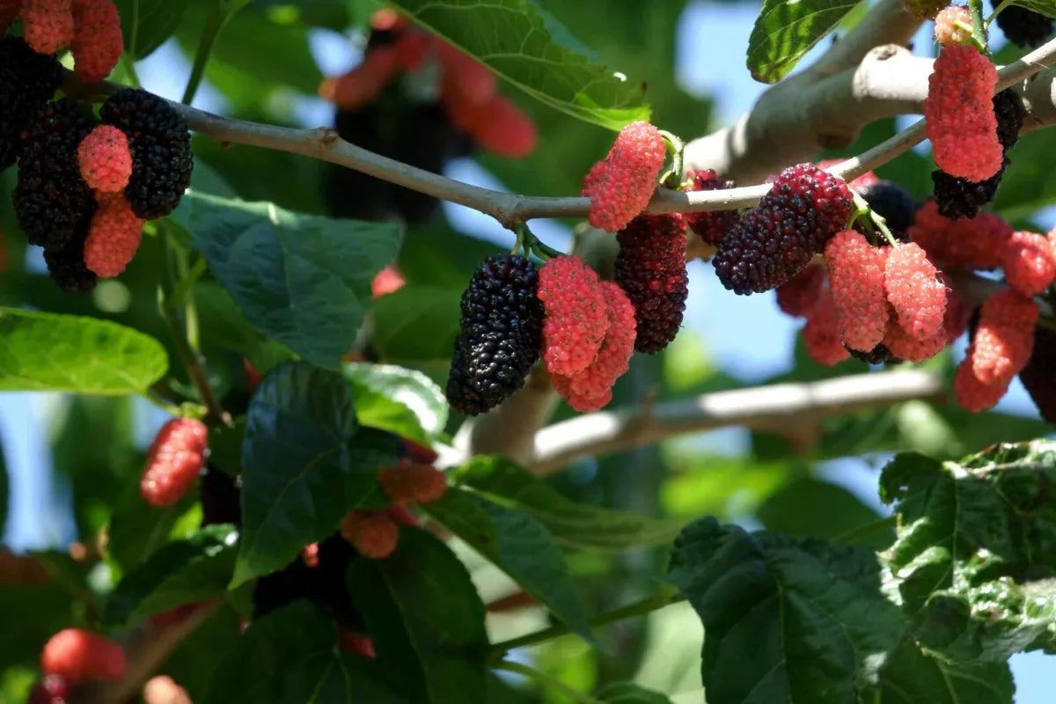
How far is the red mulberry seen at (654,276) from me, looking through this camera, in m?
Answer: Roughly 0.332 metres from the viewpoint.
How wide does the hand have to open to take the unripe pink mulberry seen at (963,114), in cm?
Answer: About 1.0 centimetres, judging by the image.
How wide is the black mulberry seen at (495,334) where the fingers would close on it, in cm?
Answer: My estimate is 1.2 centimetres.
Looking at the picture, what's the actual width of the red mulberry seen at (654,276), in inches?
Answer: Best guess: 0.4 inches.
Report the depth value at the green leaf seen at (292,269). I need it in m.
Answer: Looks like 0.393 metres.
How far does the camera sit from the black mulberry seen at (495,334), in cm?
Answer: That's 32.3 centimetres.
